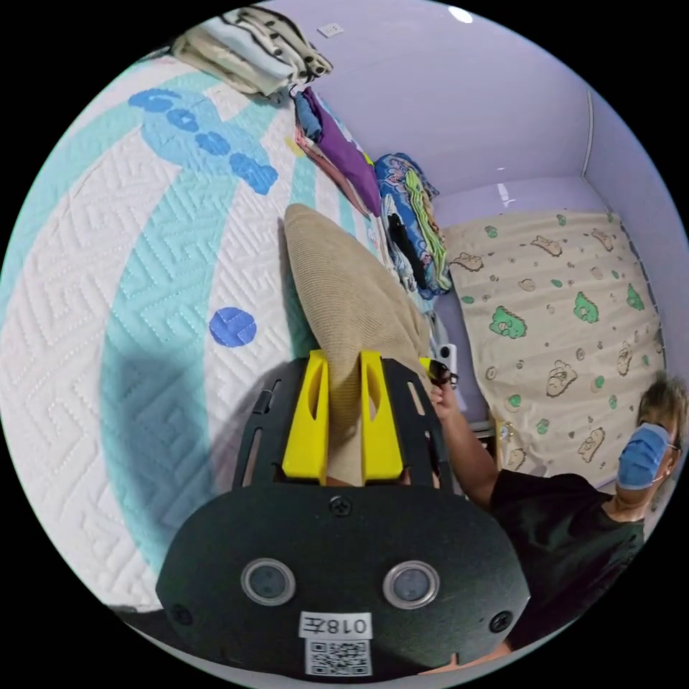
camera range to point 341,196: 45 centimetres.
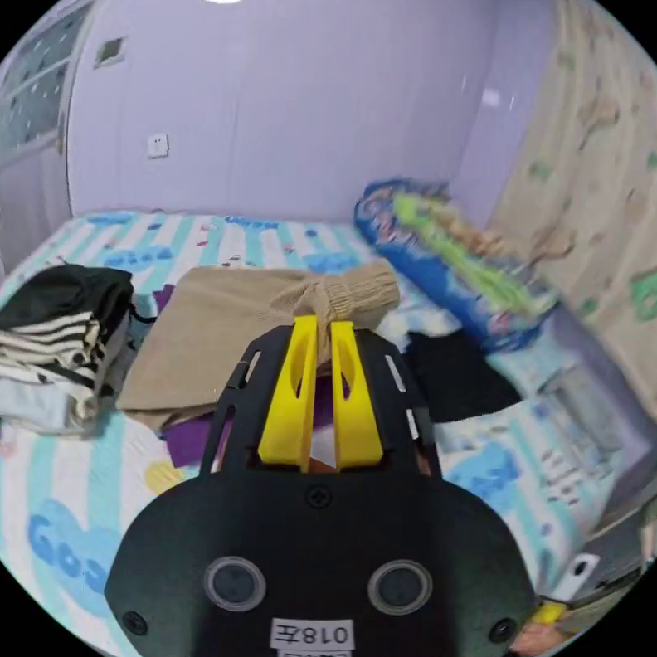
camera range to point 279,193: 109 centimetres.
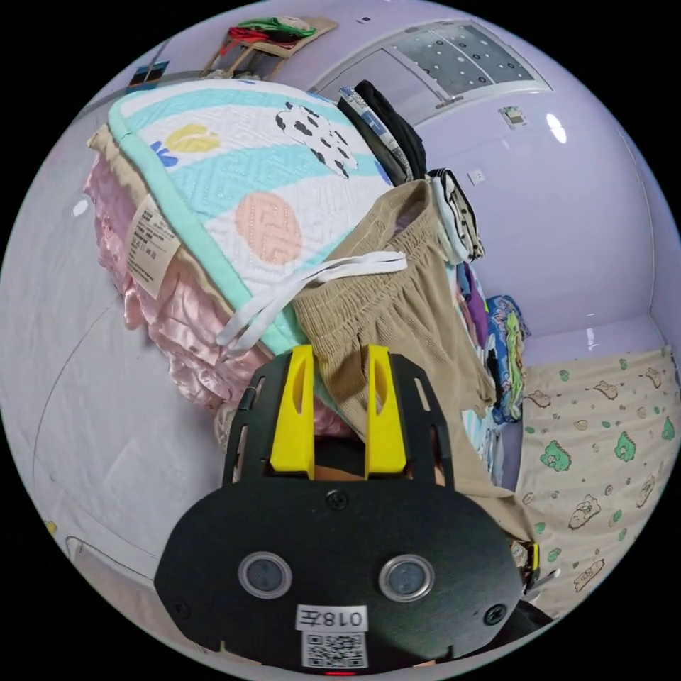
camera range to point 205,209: 12 centimetres.
